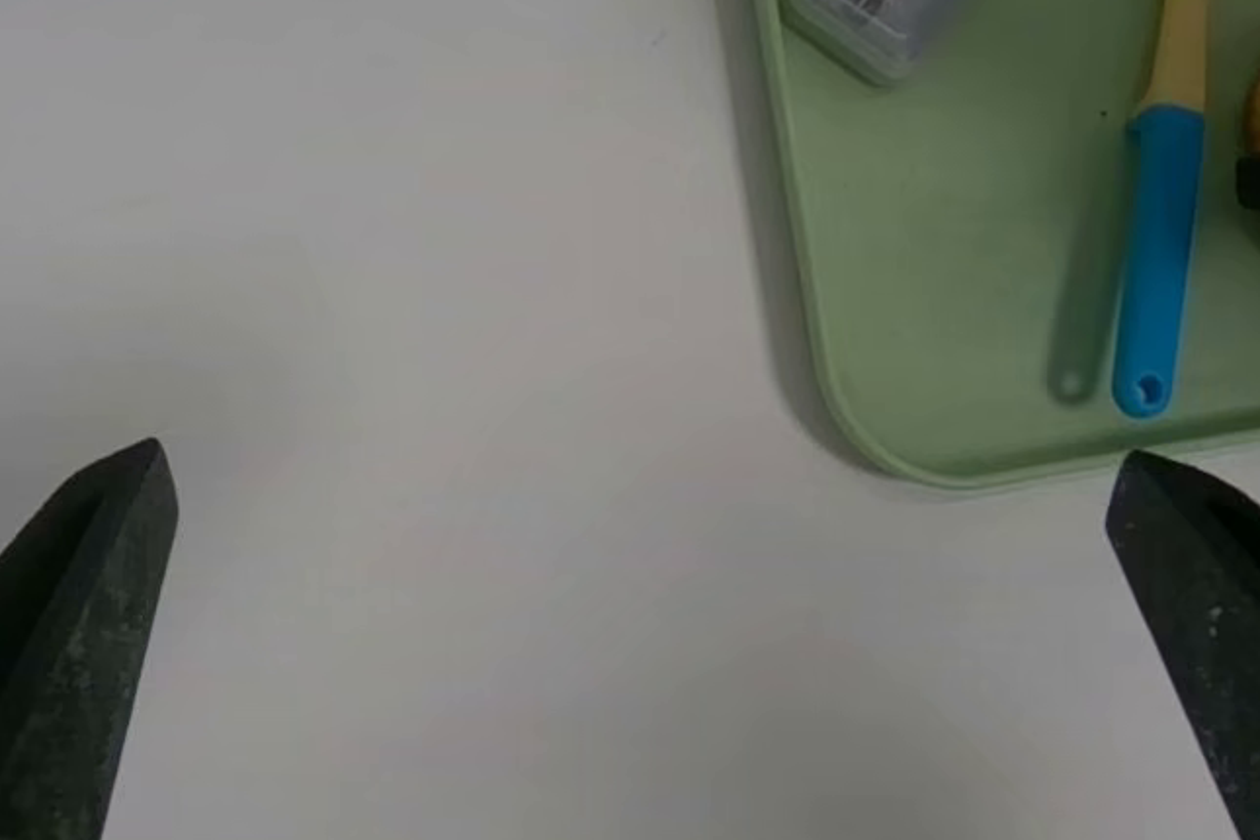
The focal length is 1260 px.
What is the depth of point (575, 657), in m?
0.29
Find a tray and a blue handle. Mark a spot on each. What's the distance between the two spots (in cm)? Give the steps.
Tray: at (950, 172), depth ≈ 30.5 cm
Blue handle: at (1167, 127), depth ≈ 29.9 cm
Difference in the image plane ≈ 5.1 cm
Depth difference = 30.5 - 29.9 = 0.6 cm
Total distance = √(difference in the image plane² + depth difference²) = √(5.1² + 0.6²) = 5.1 cm
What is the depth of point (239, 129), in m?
0.28
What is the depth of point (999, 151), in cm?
30.7
